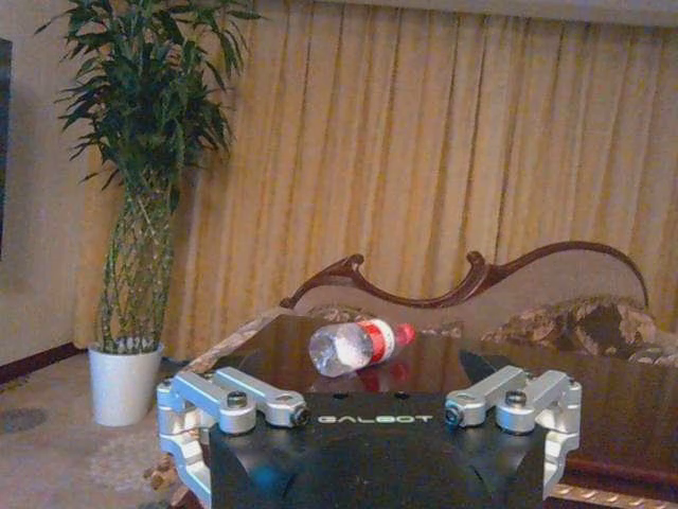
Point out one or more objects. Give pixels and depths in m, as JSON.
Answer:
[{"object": "sofa", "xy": [551, 308], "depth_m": 1.715}]

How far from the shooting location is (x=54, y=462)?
157.6cm

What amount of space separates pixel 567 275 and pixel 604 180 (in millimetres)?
905

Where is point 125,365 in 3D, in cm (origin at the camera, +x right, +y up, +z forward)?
(-96.5, -47.3, 184.8)

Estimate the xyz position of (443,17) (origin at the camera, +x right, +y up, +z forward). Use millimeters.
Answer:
(592, 1408, 2411)

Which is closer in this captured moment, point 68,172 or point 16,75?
point 16,75

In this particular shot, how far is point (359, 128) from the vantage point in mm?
2466

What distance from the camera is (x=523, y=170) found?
2.432 metres

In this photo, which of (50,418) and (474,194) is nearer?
(50,418)

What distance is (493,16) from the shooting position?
236.7cm

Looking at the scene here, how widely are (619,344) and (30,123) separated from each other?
2.969 m

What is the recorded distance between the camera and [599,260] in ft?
6.217

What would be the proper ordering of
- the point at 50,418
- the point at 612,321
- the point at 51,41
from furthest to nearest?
the point at 51,41 > the point at 50,418 > the point at 612,321

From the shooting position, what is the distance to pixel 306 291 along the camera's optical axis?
1993 millimetres

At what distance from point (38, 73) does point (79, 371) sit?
1.653m

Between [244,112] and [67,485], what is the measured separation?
6.647ft

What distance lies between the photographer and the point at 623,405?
21.36 inches

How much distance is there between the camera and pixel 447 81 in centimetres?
242.0
